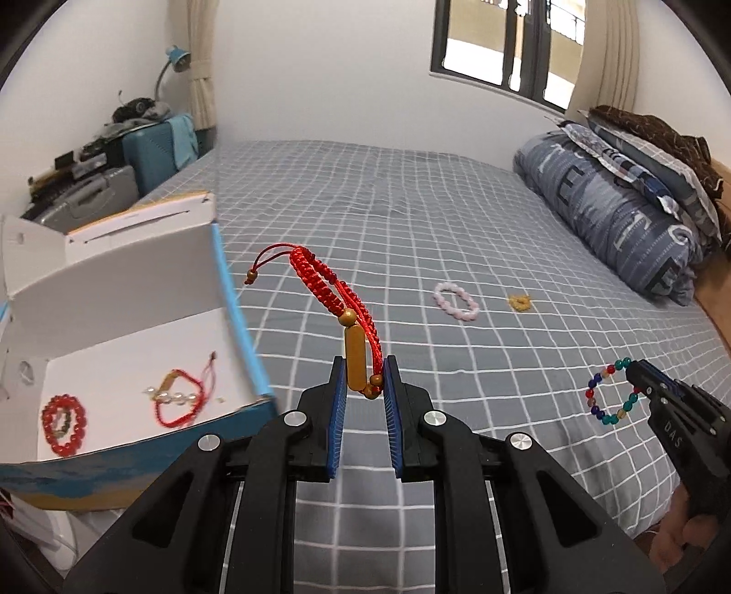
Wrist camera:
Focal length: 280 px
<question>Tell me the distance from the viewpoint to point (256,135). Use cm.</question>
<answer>107.1</answer>
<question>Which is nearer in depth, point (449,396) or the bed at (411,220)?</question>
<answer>point (449,396)</answer>
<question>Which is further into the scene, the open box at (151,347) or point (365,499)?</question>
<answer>open box at (151,347)</answer>
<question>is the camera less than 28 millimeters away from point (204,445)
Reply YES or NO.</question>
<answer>NO</answer>
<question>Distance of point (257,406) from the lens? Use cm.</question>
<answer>12.9</answer>
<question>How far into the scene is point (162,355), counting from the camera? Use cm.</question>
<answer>26.5</answer>
